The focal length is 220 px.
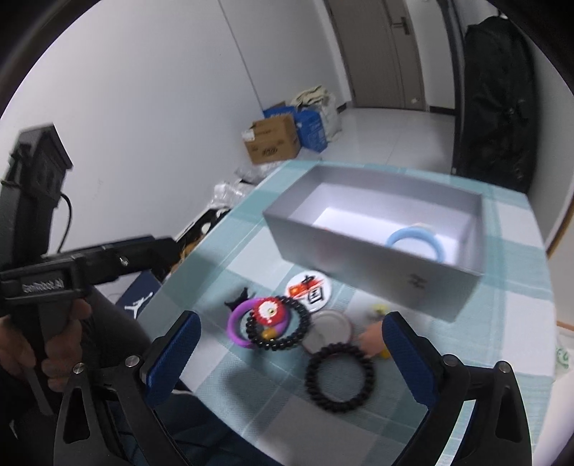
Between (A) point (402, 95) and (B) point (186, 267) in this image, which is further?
(A) point (402, 95)

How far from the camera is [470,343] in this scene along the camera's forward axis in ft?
0.38

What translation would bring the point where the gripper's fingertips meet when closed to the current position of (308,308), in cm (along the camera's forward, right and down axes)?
(5.3, 1.3, 1.4)

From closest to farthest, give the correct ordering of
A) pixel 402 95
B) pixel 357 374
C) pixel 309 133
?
pixel 357 374, pixel 309 133, pixel 402 95

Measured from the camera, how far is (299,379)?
0.14m

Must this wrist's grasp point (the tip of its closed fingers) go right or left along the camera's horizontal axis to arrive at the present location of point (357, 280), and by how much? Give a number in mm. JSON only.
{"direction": "right", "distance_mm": 53}

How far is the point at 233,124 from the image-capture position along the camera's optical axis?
108.6 cm

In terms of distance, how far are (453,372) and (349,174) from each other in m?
0.21

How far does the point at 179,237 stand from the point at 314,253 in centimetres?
102.1

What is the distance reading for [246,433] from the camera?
0.389 ft

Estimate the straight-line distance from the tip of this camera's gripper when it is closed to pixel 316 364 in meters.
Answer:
0.05

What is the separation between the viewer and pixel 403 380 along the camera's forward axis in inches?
4.75

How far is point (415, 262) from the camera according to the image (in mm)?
122

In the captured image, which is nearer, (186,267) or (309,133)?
(186,267)

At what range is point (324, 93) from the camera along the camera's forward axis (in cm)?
120.6

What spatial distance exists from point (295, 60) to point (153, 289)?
184.6cm

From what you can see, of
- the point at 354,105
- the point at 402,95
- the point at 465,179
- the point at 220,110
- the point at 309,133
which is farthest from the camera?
the point at 354,105

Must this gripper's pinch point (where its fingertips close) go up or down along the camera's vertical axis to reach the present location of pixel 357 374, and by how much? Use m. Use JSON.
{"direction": "down", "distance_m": 0.053}

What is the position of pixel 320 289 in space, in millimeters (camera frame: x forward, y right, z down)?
(191, 25, 35)

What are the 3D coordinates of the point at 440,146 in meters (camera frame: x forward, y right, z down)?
(1.128, 0.997, -0.689)

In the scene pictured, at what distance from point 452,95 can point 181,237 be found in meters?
2.63

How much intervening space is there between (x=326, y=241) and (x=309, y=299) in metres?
0.06

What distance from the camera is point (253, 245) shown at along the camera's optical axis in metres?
0.27

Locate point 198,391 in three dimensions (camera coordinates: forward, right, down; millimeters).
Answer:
(150, -82, 124)

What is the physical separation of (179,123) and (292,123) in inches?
24.23

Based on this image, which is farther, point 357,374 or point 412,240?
point 412,240

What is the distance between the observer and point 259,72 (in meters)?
1.09
